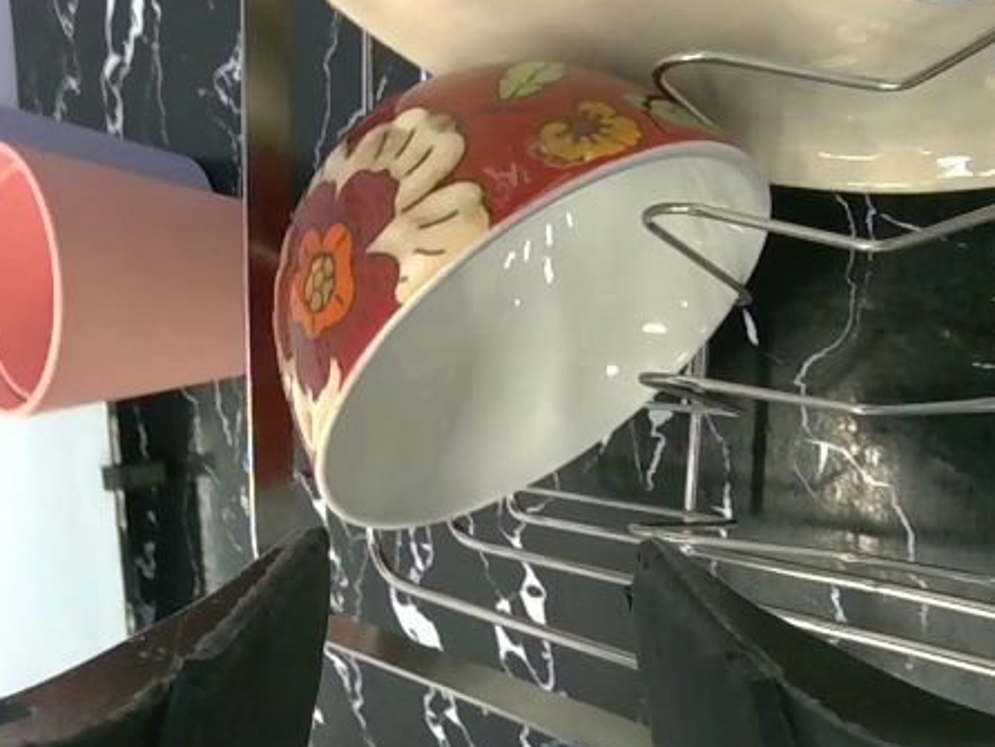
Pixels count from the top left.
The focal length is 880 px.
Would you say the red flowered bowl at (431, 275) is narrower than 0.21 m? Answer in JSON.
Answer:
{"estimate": true}
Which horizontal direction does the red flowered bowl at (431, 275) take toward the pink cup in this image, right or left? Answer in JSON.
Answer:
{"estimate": "left"}
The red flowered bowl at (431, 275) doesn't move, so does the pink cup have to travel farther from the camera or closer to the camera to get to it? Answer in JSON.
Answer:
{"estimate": "closer"}
